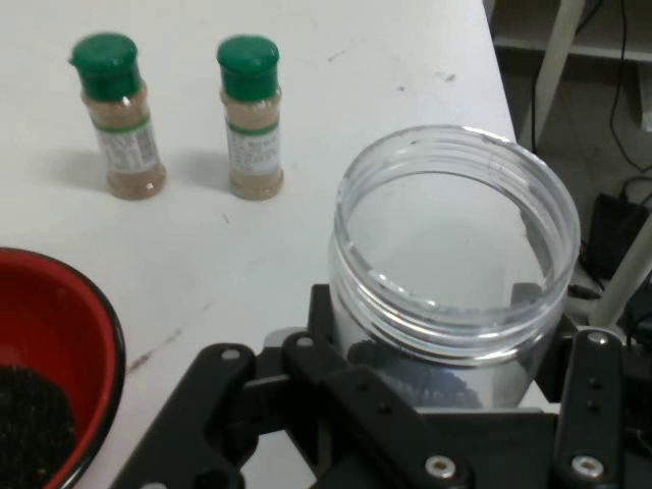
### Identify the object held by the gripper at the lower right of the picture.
It is a clear, open-topped plastic jar.

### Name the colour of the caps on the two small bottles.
Dark green

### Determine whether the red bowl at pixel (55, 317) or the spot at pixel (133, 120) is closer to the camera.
the red bowl at pixel (55, 317)

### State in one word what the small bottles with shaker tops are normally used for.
Seasoning

